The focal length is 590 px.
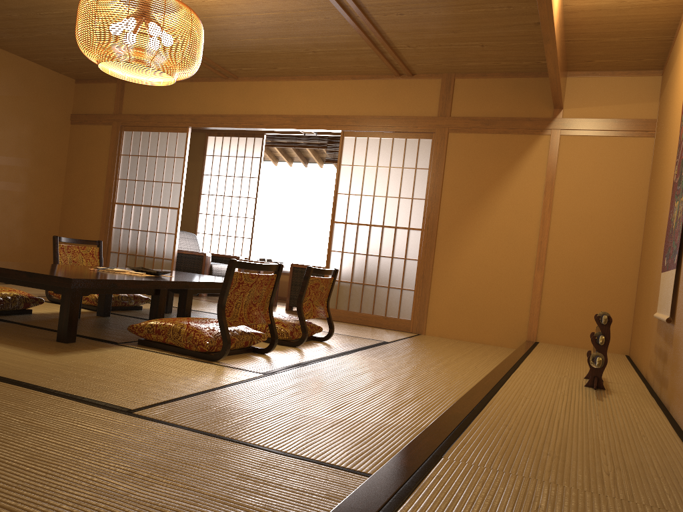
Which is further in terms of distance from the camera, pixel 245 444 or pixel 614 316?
pixel 614 316

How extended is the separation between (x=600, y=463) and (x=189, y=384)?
5.30 ft

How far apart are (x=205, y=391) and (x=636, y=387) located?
7.73 ft

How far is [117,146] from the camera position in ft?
23.4

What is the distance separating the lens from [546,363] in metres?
3.84

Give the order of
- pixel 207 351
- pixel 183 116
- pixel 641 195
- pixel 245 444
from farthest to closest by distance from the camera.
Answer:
pixel 183 116
pixel 641 195
pixel 207 351
pixel 245 444

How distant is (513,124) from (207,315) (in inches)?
128

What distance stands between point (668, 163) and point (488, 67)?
2.08 meters

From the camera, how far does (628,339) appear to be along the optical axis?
497 centimetres

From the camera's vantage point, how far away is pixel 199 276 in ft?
15.4

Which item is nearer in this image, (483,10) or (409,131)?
(483,10)

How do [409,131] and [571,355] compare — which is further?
[409,131]

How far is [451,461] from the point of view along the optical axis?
62.3 inches

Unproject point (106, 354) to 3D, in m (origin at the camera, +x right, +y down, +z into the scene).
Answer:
(-1.17, 0.43, 2.95)

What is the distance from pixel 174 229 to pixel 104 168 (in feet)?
10.0

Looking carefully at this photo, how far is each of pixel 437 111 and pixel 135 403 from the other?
4.38 m

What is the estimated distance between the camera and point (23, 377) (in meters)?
2.33

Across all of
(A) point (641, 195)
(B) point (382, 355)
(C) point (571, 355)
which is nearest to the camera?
(B) point (382, 355)

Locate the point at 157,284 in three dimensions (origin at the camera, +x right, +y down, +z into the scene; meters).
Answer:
(-1.12, 0.10, 3.58)

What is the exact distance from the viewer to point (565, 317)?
17.0 feet

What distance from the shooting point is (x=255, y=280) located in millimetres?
3252

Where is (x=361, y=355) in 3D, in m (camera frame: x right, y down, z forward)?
(0.13, 0.58, 3.92)

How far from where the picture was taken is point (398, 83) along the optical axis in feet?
19.1
